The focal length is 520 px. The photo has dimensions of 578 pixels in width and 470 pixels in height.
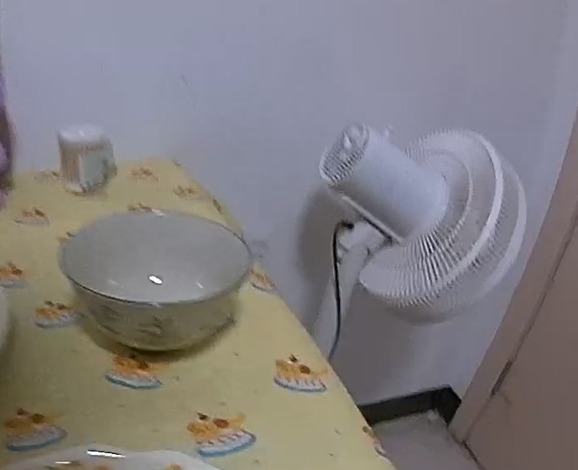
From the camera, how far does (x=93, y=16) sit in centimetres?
57.5

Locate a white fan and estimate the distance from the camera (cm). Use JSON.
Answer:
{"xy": [424, 221], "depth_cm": 68.1}

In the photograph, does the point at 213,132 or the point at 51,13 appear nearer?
the point at 51,13

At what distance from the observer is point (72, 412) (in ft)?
0.94

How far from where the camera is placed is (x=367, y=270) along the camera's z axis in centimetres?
73.9

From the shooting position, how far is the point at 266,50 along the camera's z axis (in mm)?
701

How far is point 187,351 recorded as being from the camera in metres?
0.36

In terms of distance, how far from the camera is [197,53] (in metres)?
0.66

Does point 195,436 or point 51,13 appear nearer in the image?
point 195,436

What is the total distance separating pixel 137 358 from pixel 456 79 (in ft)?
2.51

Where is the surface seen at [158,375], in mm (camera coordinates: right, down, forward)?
(-88, 95, 332)

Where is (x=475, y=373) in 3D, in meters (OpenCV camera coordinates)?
(0.529, 0.337, 1.337)

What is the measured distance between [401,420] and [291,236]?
2.467 feet

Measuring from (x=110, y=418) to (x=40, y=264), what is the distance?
19.8cm

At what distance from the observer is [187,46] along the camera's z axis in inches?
25.55

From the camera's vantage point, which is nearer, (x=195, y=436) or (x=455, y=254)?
(x=195, y=436)

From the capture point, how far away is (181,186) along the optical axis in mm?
619

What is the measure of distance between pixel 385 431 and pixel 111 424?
1.15m
